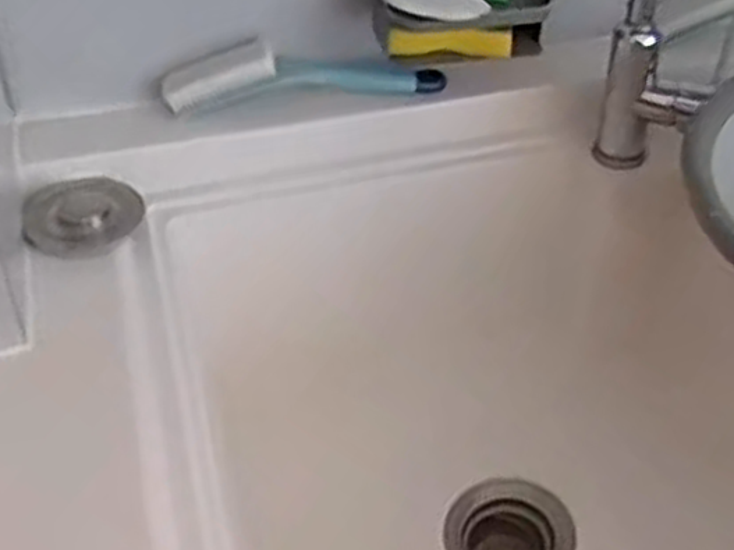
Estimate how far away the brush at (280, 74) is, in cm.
87.1
